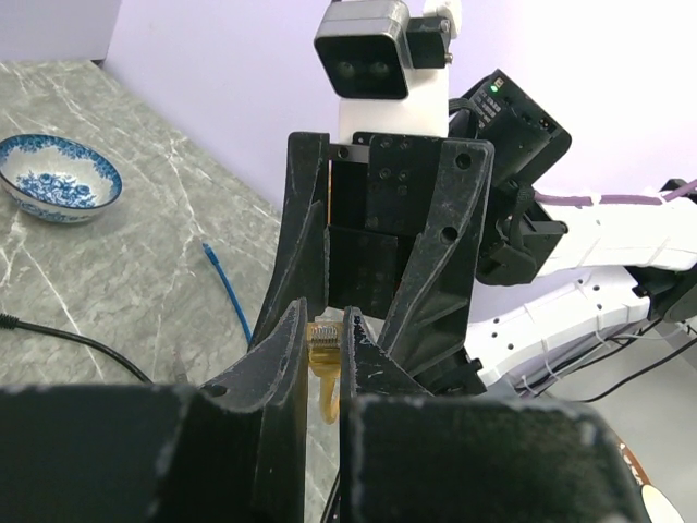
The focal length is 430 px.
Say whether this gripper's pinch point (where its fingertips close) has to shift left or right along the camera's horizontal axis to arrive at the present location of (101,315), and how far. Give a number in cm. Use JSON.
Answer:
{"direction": "left", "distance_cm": 24.6}

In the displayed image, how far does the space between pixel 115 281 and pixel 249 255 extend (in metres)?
0.202

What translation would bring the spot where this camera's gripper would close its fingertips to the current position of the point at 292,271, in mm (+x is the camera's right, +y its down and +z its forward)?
(-19, -14, 48)

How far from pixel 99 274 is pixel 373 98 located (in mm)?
389

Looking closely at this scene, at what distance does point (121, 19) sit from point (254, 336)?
80.5 cm

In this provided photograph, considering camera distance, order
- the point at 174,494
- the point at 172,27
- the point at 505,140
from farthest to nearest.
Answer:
the point at 172,27
the point at 505,140
the point at 174,494

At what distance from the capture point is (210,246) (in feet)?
1.968

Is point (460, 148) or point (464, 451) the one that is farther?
point (460, 148)

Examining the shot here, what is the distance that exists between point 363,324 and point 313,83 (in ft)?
2.175

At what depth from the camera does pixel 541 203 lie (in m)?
0.376

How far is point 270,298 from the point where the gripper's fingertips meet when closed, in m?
0.052

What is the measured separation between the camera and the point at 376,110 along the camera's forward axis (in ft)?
0.728

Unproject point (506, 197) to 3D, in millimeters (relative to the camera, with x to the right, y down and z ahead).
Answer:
(109, -45, 291)

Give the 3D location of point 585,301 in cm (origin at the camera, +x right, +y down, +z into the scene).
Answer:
(26.0, 4.0, 46.1)

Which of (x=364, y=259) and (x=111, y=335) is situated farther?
(x=111, y=335)

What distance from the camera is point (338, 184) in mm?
229

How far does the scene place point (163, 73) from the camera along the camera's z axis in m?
0.766

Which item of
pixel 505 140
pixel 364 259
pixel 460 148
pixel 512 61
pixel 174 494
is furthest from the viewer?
pixel 512 61

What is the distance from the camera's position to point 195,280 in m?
0.541

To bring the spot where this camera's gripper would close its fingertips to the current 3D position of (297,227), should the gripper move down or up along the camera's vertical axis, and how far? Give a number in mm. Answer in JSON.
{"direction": "up", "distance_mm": 36}

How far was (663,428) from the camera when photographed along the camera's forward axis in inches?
33.05

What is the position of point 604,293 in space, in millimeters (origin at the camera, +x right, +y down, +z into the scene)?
(278, 32, 456)

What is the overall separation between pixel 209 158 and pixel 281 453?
0.768 meters

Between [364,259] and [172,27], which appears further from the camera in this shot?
[172,27]

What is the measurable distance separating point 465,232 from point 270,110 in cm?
63.7

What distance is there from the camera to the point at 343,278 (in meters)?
0.237

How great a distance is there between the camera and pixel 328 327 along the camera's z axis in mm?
122
